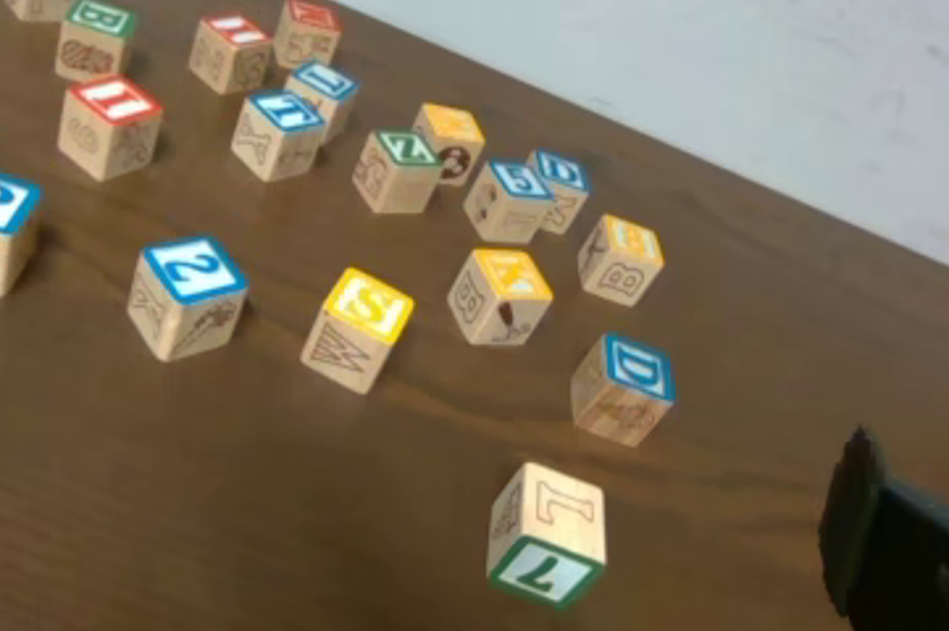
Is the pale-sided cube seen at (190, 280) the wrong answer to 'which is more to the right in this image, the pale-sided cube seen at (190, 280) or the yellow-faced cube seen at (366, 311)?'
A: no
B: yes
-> B
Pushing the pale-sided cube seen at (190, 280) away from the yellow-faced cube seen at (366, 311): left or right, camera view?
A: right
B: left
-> B
